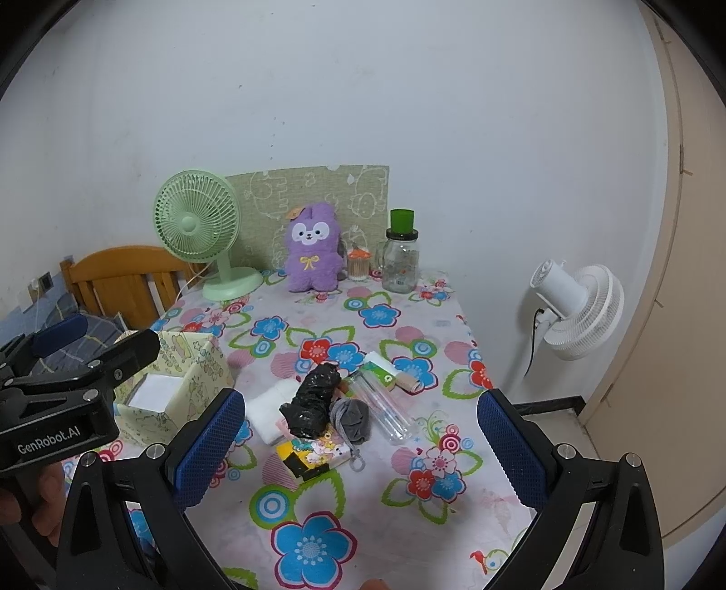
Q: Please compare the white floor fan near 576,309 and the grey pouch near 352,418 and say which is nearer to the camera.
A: the grey pouch
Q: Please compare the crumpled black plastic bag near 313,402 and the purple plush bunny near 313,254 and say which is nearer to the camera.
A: the crumpled black plastic bag
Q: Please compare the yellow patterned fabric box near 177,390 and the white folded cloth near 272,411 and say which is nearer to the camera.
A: the yellow patterned fabric box
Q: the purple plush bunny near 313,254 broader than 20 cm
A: no
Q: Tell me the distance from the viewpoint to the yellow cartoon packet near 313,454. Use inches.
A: ~11.0 in
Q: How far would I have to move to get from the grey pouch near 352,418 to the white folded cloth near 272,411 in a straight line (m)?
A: ~0.110 m
